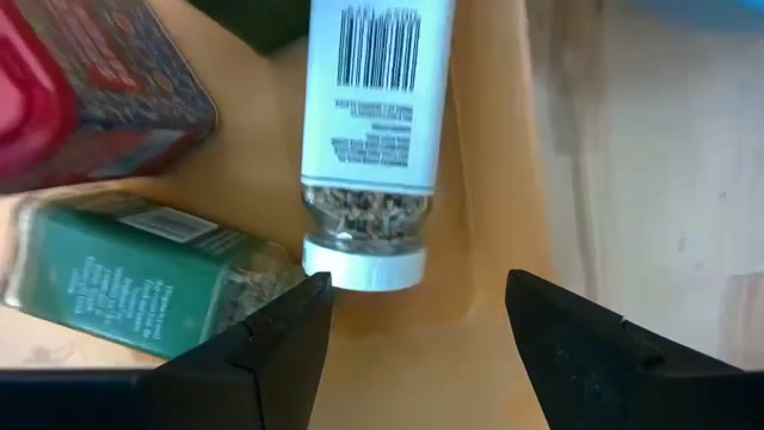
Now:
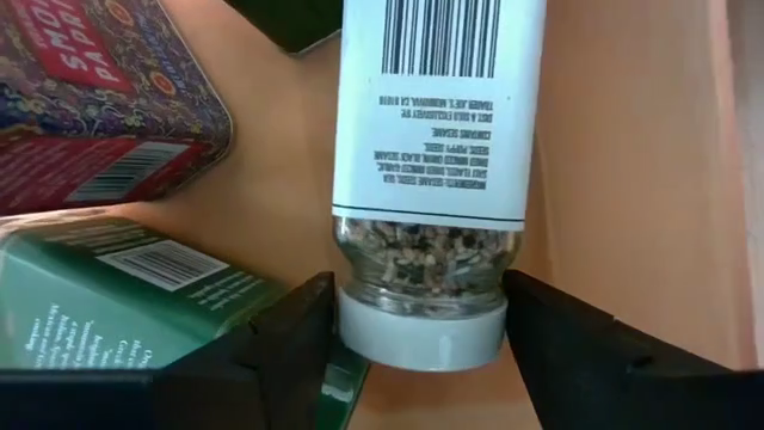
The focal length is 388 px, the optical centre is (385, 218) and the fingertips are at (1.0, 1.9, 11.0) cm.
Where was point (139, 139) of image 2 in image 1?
[152, 129]
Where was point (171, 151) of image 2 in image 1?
[171, 137]
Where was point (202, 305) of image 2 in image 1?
[206, 252]
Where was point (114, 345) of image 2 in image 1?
[141, 284]
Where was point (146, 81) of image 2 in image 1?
[152, 82]
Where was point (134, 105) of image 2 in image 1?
[150, 103]
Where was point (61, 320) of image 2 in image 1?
[96, 268]
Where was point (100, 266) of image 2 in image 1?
[123, 227]
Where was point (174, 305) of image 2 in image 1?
[185, 252]
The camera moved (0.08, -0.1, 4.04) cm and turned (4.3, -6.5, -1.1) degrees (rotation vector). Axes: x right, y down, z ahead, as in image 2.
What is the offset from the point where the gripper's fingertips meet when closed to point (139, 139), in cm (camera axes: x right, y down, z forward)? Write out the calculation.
Same point in image 1: (152, 129)
Lens distortion: small
With the camera's turn undone = (152, 129) rotated by (-4.3, 6.5, 1.1) degrees = (212, 160)
Disparity in x = 212 − 139 = 73 px
Pixels from centre = 212 − 385 = -173 px
Depth = (focal length × move right − pixels from centre × move ahead) ÷ disparity = (388 × 0.08 − (-173) × 4.04) ÷ 73 = (31.04 − (-698.92)) ÷ 73 = 729.96 ÷ 73 = 10.0 cm
Right of the camera = (x − centre x) × depth ÷ focal length = (139 − 385) × 10.0 ÷ 388 = -6.3 cm
Down from the camera = (y − centre y) × depth ÷ focal length = (139 − 218) × 10.0 ÷ 388 = -2.0 cm
Offset = (right, down, depth) − fingertips = (-6.3, -2.0, 10.0) − (1.0, 1.9, 11.0) = (-7.3, -3.9, -1.0) cm
Between the fingers? no
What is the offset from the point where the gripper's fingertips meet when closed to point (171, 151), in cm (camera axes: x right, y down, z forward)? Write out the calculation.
Same point in image 1: (171, 137)
Lens distortion: small
With the camera's turn undone = (171, 137) rotated by (-4.3, 6.5, 1.1) degrees = (229, 167)
Disparity in x = 229 − 171 = 58 px
Pixels from centre = 229 − 385 = -156 px
Depth = (focal length × move right − pixels from centre × move ahead) ÷ disparity = (388 × 0.08 − (-156) × 4.04) ÷ 58 = (31.04 − (-630.24)) ÷ 58 = 661.28 ÷ 58 = 11.4 cm
Right of the camera = (x − centre x) × depth ÷ focal length = (171 − 385) × 11.4 ÷ 388 = -6.3 cm
Down from the camera = (y − centre y) × depth ÷ focal length = (151 − 218) × 11.4 ÷ 388 = -2.0 cm
Offset = (right, down, depth) − fingertips = (-6.3, -2.0, 11.4) − (1.0, 1.9, 11.0) = (-7.3, -3.9, 0.4) cm
Between the fingers? no
